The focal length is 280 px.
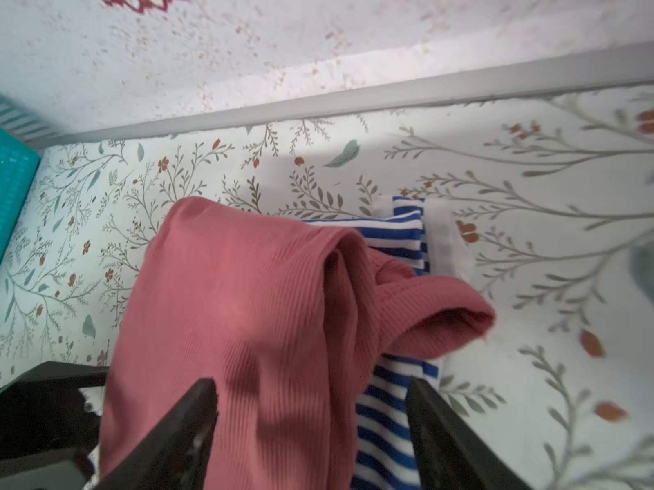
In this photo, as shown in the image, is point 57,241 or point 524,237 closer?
point 524,237

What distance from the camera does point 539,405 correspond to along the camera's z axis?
0.12 meters

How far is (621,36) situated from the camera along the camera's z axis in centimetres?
15.4

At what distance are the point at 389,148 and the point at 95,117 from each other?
0.47 m

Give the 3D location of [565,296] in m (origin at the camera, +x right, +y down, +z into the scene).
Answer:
(0.107, 0.022, 0.130)

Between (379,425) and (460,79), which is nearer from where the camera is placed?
(379,425)

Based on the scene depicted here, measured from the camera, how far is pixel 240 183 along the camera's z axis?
0.23m

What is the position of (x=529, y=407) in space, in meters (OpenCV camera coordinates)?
(0.088, 0.067, 0.126)

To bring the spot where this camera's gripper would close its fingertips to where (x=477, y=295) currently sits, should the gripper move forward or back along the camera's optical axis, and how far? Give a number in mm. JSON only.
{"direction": "forward", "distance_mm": 21}

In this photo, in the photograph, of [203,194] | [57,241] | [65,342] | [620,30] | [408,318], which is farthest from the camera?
[57,241]

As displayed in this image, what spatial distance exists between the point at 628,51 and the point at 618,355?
149 mm

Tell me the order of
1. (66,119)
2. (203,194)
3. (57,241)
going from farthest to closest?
(66,119) > (57,241) > (203,194)

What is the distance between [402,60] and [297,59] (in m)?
0.09

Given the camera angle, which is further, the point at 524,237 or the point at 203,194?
the point at 203,194

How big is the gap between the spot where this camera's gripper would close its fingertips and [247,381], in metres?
0.02

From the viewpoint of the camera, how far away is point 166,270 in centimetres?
14.9

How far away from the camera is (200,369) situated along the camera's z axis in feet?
0.38

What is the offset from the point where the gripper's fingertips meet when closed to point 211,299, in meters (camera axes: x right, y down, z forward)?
(-0.046, -0.025, 0.027)

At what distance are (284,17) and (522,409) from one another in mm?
260

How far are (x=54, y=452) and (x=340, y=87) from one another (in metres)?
0.28

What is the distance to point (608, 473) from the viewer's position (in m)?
0.11

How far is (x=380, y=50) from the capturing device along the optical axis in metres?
0.20

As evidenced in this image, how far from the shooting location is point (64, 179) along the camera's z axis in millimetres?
397

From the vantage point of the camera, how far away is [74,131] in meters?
0.46

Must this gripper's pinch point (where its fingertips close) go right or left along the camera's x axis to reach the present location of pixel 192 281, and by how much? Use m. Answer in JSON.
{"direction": "left", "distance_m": 0.061}

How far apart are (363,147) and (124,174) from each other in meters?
0.31

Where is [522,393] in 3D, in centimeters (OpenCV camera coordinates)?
(8.7, 6.2, 12.8)
